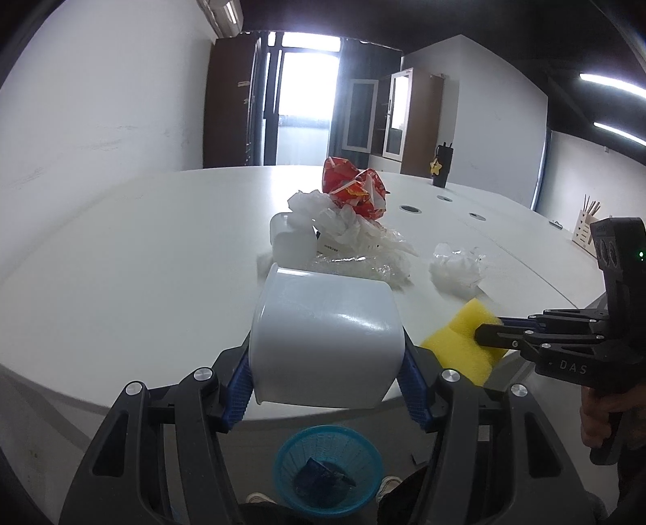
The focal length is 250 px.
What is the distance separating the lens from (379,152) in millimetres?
2841

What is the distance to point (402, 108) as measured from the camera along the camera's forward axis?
2263mm

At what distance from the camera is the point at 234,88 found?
5.918 ft

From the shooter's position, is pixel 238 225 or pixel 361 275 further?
pixel 238 225

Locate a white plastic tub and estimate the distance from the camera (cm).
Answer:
(327, 331), 9.0 cm

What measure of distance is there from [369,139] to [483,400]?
332.1 cm

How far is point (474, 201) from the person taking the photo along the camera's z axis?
92.5cm

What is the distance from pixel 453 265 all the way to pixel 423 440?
2.599 feet

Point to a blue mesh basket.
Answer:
(327, 469)

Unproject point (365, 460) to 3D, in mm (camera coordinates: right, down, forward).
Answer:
(114, 532, 508)

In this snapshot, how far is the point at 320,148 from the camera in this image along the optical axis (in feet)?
10.775

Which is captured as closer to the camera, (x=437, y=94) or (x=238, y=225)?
(x=238, y=225)

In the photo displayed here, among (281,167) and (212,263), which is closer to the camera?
(212,263)

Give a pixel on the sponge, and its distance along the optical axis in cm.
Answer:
(457, 347), 16.6 cm

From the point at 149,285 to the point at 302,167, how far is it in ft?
3.342

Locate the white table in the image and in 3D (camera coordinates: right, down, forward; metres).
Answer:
(120, 282), at (-0.277, 0.026, 0.256)

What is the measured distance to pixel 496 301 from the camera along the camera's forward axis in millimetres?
292

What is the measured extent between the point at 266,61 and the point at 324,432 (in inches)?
145.29

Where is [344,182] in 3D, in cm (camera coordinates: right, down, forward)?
(2.8, -10.5, 31.3)

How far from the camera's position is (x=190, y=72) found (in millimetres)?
1272

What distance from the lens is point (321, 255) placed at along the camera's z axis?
301mm
